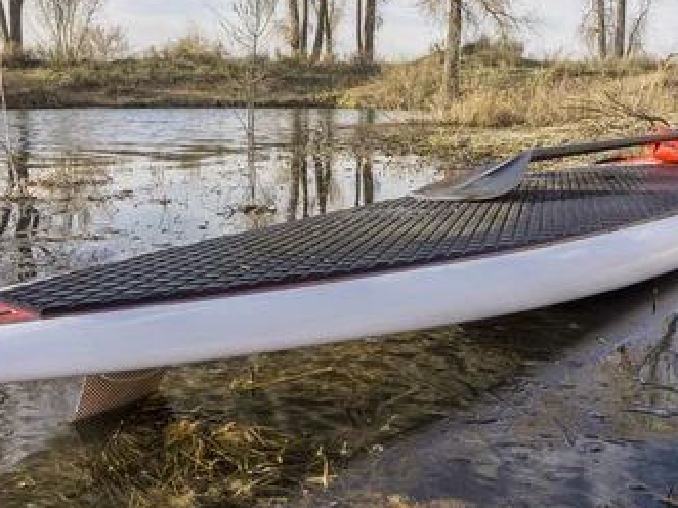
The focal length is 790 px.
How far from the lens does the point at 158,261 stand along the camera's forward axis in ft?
8.71

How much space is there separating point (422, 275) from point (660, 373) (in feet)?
2.86

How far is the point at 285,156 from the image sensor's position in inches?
374

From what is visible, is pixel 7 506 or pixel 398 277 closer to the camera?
pixel 7 506

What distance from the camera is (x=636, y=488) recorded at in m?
1.98

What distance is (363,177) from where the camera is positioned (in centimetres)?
775

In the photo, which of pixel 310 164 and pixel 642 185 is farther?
pixel 310 164

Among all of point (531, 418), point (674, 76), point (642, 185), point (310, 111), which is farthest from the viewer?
point (310, 111)

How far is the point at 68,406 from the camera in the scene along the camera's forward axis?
236 cm

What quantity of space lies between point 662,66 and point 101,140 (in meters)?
7.68

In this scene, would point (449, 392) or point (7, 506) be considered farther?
point (449, 392)

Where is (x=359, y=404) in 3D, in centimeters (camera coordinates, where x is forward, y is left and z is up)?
(244, -6, -46)

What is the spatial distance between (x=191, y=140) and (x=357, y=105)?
10.6 metres

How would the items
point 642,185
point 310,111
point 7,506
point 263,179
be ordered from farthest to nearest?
1. point 310,111
2. point 263,179
3. point 642,185
4. point 7,506

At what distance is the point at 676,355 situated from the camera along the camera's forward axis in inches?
115

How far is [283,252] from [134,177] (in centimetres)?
504

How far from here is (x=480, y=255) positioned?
2.84 metres

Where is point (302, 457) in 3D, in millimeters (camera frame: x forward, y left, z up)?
(2103, 99, -535)

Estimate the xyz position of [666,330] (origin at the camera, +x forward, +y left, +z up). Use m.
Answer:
(3.18, -1.27, -0.30)

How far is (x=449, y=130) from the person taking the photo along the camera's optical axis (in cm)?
1238

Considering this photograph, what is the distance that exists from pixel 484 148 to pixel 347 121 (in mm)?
6547

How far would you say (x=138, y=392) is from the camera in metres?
2.35

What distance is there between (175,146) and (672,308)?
8281mm
